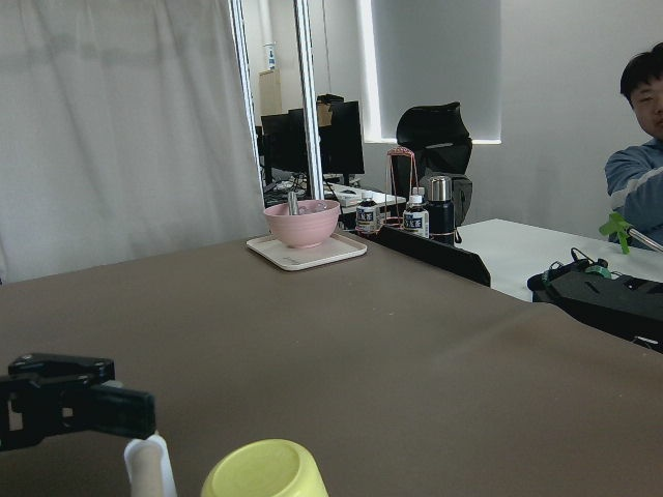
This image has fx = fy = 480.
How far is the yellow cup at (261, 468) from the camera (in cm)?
22.6
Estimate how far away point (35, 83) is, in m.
1.604
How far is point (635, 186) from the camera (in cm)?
125.2
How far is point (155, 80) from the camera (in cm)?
177.7
